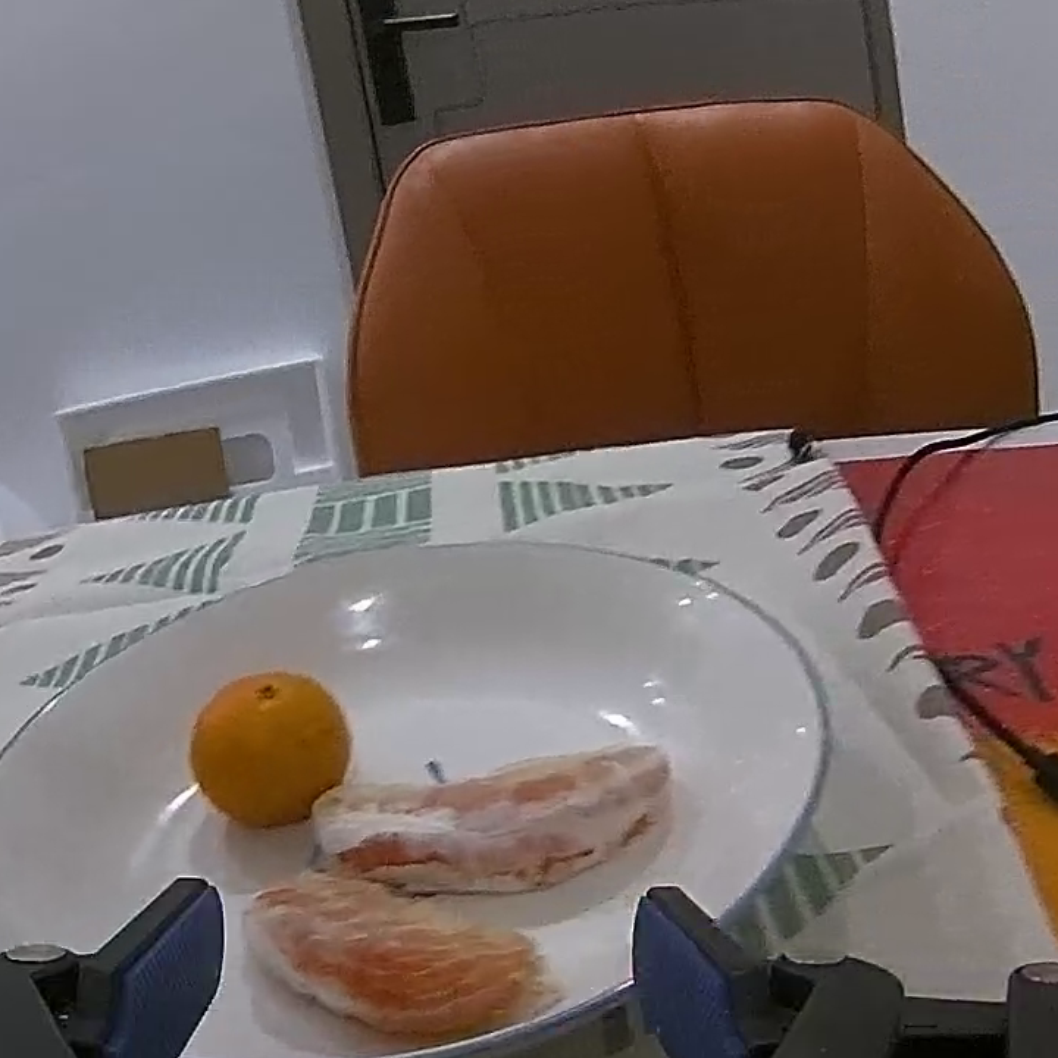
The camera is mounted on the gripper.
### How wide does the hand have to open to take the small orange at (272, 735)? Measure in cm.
I'd put it at 4.2 cm.

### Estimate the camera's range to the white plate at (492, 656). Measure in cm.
The white plate at (492, 656) sits about 32.5 cm away.

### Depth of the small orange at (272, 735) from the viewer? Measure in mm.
Around 280 mm.

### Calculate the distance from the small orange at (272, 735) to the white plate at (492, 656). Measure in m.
Close to 0.077 m.

